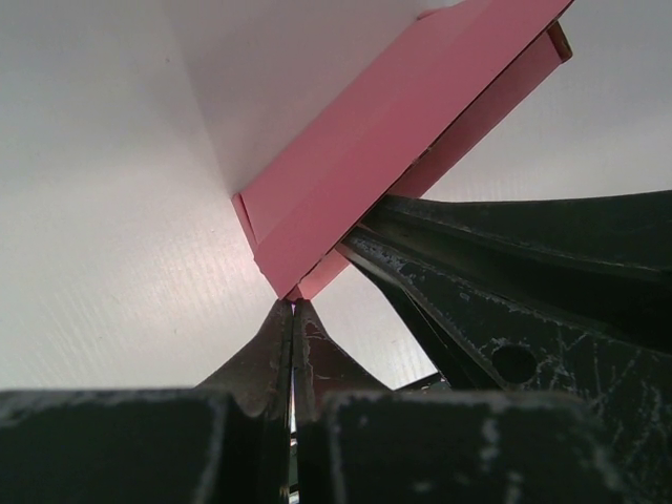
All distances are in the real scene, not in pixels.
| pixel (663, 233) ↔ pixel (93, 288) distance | 0.223 m |
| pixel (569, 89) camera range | 0.256 m |
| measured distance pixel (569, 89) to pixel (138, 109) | 0.225 m |
